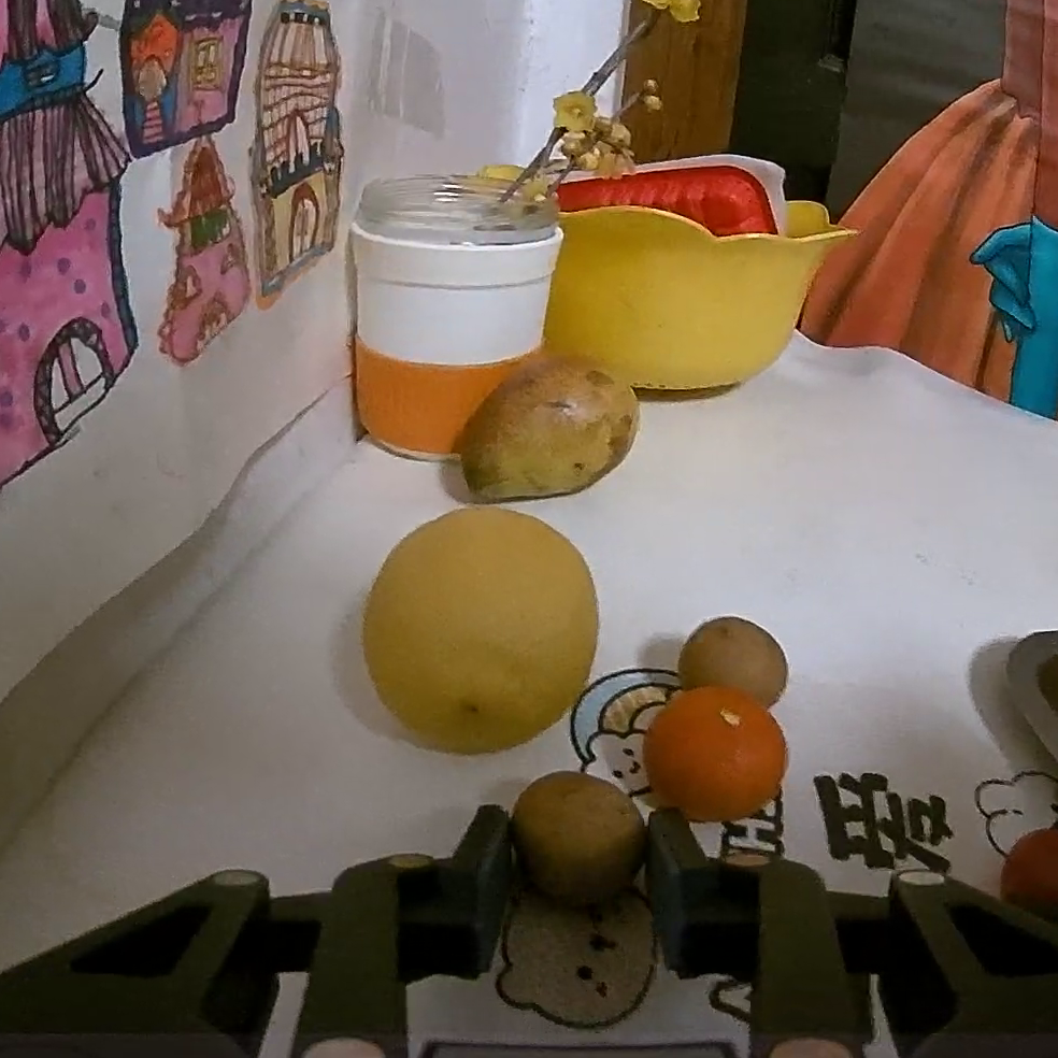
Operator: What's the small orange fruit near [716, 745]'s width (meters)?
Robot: It's about 0.033 meters across.
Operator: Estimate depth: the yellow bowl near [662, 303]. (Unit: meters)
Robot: That's 0.336 meters.
